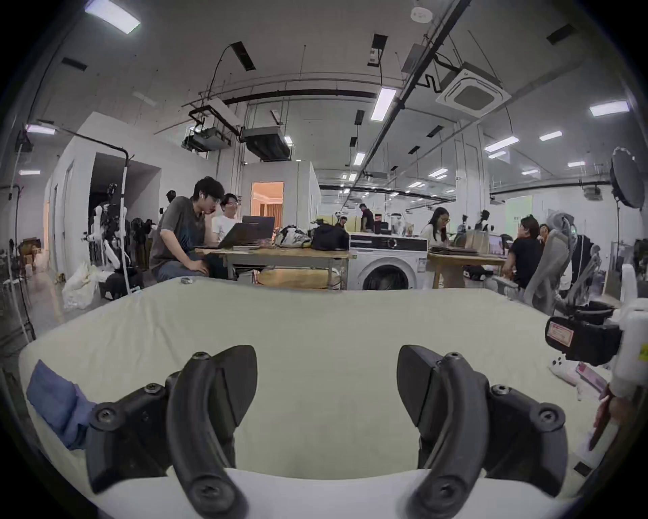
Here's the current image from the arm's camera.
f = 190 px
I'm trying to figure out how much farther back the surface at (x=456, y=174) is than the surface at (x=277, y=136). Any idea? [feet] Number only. 3.1
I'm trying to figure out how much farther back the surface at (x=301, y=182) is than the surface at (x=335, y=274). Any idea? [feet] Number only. 14.7
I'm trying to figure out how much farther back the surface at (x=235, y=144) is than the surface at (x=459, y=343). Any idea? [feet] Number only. 14.8
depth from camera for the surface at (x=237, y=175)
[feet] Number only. 17.8
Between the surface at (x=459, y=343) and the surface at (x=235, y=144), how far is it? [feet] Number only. 22.1
